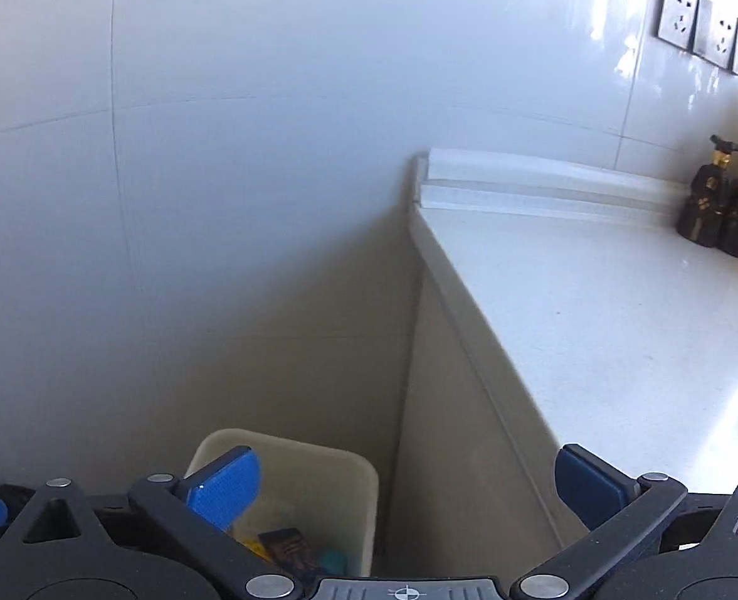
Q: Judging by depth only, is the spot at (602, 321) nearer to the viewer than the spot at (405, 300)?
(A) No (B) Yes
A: (B)
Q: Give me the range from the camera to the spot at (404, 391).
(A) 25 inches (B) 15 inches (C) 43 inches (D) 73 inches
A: (A)
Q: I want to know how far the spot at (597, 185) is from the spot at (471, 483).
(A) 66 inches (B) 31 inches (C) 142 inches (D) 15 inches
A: (D)
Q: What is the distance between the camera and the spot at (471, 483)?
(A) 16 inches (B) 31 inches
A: (A)
